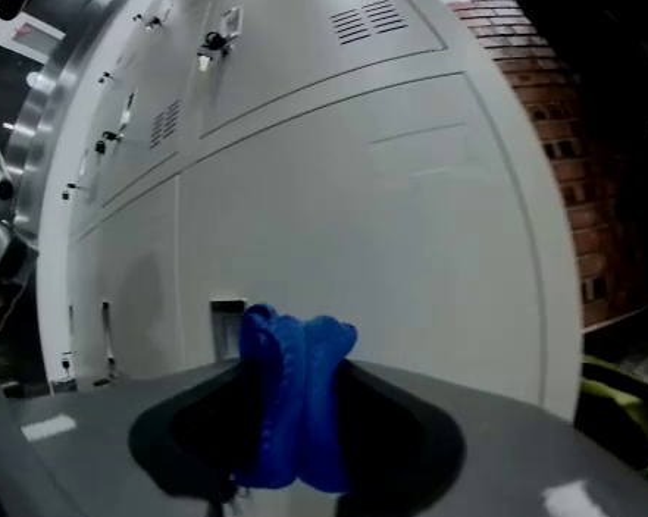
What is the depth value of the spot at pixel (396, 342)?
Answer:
Around 135 mm.
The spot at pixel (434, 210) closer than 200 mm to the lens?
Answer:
Yes.
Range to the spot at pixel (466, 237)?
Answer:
Around 126 mm.
